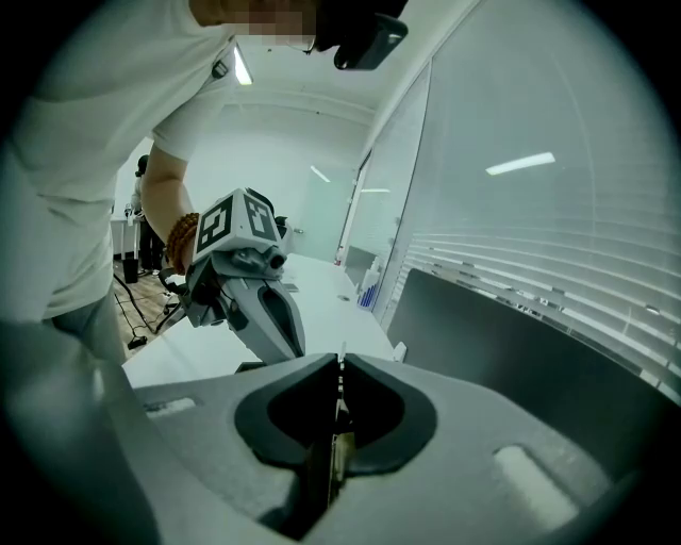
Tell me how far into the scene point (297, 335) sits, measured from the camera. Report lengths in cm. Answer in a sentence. It's 15.7cm away.
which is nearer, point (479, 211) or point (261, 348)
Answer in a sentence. Point (261, 348) is in front.
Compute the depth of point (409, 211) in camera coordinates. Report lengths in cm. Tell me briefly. Approximately 59.1cm.
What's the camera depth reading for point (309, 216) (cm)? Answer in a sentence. The camera is 273.4cm from point (309, 216).
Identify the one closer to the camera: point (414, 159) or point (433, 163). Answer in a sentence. Point (433, 163) is in front.
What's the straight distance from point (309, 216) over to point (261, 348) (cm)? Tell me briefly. ~283.3cm
